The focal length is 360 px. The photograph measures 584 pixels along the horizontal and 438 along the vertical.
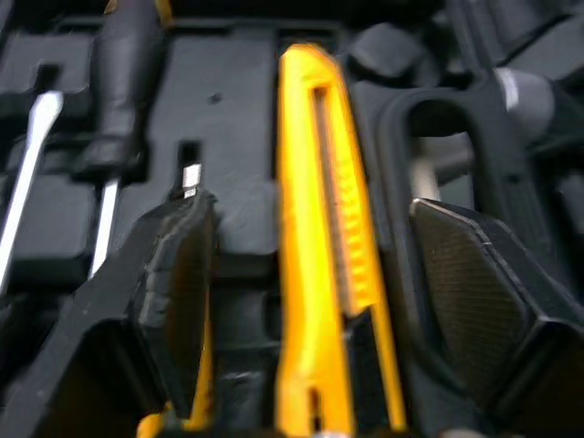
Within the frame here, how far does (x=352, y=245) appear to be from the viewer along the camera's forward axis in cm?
10.7

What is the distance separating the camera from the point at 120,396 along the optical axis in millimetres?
61

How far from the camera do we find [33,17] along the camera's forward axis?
14.3 cm

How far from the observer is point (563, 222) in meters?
0.117

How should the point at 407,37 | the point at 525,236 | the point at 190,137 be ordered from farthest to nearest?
1. the point at 407,37
2. the point at 190,137
3. the point at 525,236

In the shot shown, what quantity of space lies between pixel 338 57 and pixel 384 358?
0.118 m

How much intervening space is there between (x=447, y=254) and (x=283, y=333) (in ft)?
0.169

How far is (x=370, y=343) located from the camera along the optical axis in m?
0.097

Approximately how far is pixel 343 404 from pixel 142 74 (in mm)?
124

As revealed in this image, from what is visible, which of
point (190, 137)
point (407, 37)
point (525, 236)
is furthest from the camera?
point (407, 37)

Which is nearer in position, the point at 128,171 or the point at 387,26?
the point at 128,171

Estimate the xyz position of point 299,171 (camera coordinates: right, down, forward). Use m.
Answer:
(0.003, -0.014, 0.113)

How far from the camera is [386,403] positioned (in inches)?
3.62

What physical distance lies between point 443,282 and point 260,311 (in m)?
0.052

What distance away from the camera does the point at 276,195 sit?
0.375 ft

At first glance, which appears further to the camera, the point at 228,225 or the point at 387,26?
the point at 387,26

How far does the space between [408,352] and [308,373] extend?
0.089ft

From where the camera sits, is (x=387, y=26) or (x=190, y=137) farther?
(x=387, y=26)

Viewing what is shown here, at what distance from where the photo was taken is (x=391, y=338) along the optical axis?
100 millimetres

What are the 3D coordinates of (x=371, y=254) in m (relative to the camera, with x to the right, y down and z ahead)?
(0.024, 0.011, 0.106)

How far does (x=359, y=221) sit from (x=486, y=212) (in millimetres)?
40

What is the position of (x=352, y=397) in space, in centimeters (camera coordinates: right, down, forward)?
(1.6, 4.6, 9.2)

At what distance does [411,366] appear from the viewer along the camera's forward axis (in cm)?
9.4
